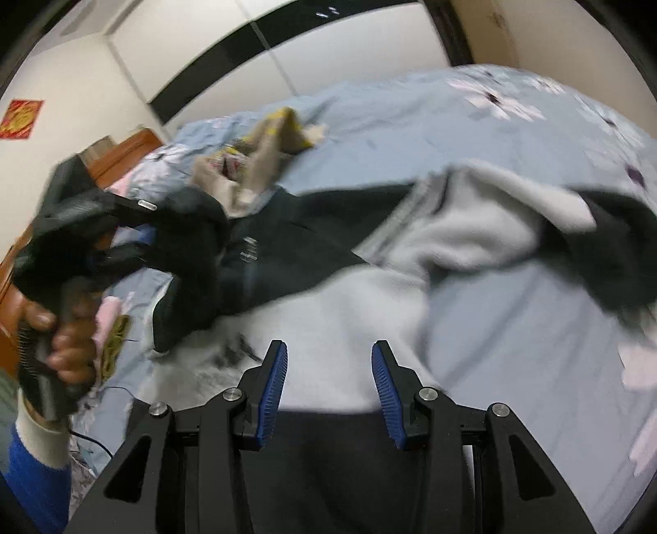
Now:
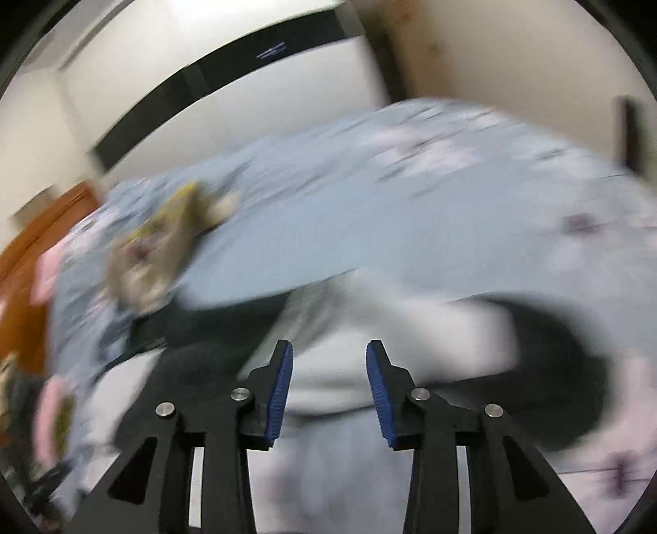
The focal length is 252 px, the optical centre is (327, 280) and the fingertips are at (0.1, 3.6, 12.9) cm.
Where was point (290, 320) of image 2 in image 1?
[409, 203]
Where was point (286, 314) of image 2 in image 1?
[408, 196]
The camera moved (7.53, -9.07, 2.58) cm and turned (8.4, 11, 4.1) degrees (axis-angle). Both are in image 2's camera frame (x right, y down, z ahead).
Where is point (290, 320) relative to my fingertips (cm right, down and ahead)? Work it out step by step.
Match in image 1: (409, 203)
Lens distortion: too large to triangulate
Depth ≈ 25.0 cm
Right of the camera = (x − centre x) × depth / focal length = (290 − 327) × 25.0 / 252 = -3.7 cm
Down from the camera = (y − centre y) × depth / focal length = (320 − 280) × 25.0 / 252 = 4.0 cm
Offset = (right, down, depth) − fingertips = (-3.7, 4.0, 25.0) − (0.1, 3.6, 12.9) = (-3.8, 0.4, 12.1) cm
Between the fingers? no
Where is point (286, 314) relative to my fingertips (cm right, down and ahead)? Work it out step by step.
Match in image 1: (408, 196)
Lens distortion: too large to triangulate
Depth ≈ 25.6 cm
Right of the camera = (x − centre x) × depth / focal length = (286 − 327) × 25.6 / 252 = -4.2 cm
Down from the camera = (y − centre y) × depth / focal length = (314 − 280) × 25.6 / 252 = 3.5 cm
Offset = (right, down, depth) − fingertips = (-4.2, 3.5, 25.6) − (0.1, 3.6, 12.9) = (-4.3, -0.1, 12.7) cm
Between the fingers? no
